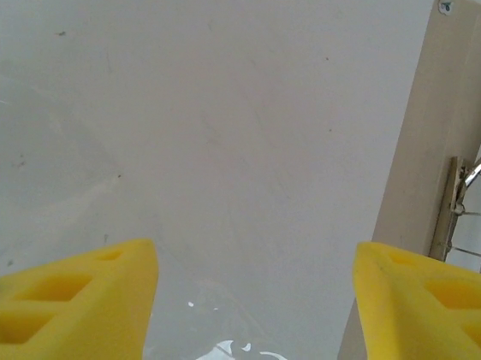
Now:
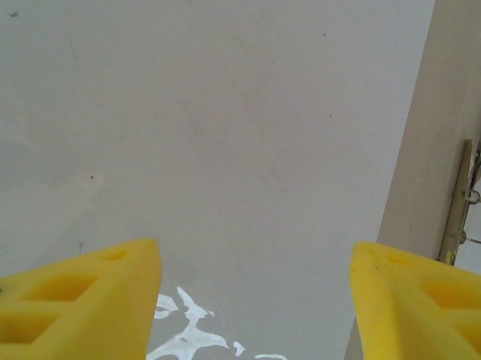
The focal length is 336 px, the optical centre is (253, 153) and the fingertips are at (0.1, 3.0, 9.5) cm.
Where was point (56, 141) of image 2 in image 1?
[89, 142]
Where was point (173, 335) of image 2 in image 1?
[182, 329]
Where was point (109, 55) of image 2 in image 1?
[138, 69]
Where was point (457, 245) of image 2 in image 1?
[444, 253]
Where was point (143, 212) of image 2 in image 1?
[159, 210]
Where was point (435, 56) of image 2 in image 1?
[425, 81]
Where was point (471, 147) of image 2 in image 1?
[456, 163]
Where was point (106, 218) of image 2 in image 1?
[125, 214]
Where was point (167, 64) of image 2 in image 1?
[188, 79]
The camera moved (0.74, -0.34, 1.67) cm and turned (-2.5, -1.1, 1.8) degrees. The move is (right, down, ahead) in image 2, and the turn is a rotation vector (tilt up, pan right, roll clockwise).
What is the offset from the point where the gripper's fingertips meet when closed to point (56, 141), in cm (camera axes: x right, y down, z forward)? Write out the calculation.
In image 1: (89, 142)
Lens distortion: small
Corrected for the turn = (89, 142) rotated by (2.5, 1.1, -1.8) degrees = (96, 132)
Parallax in x = 96 − 56 = 40 px
Pixels from centre = 96 − 253 = -157 px
Depth = (focal length × move right − pixels from centre × move ahead) / parallax = (336 × 0.74 − (-157) × 1.67) / 40 = (248.64 − (-262.19)) / 40 = 510.83 / 40 = 12.8 cm
Right of the camera = (x − centre x) × depth / focal length = (56 − 253) × 12.8 / 336 = -7.5 cm
Down from the camera = (y − centre y) × depth / focal length = (141 − 153) × 12.8 / 336 = -0.5 cm
Offset = (right, down, depth) − fingertips = (-7.5, -0.5, 12.8) − (0.1, 3.0, 9.5) = (-7.6, -3.5, 3.3) cm
Would the fingertips close on that exact spot? no
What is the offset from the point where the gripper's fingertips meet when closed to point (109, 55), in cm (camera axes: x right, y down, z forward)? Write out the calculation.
In image 1: (138, 69)
Lens distortion: small
Corrected for the turn = (138, 69) rotated by (2.5, 1.1, -1.8) degrees = (141, 57)
Parallax in x = 141 − 109 = 32 px
Pixels from centre = 141 − 253 = -112 px
Depth = (focal length × move right − pixels from centre × move ahead) / parallax = (336 × 0.74 − (-112) × 1.67) / 32 = (248.64 − (-187.04)) / 32 = 435.68 / 32 = 13.6 cm
Right of the camera = (x − centre x) × depth / focal length = (109 − 253) × 13.6 / 336 = -5.8 cm
Down from the camera = (y − centre y) × depth / focal length = (55 − 153) × 13.6 / 336 = -4.0 cm
Offset = (right, down, depth) − fingertips = (-5.8, -4.0, 13.6) − (0.1, 3.0, 9.5) = (-5.9, -7.0, 4.1) cm
Would the fingertips close on that exact spot? no
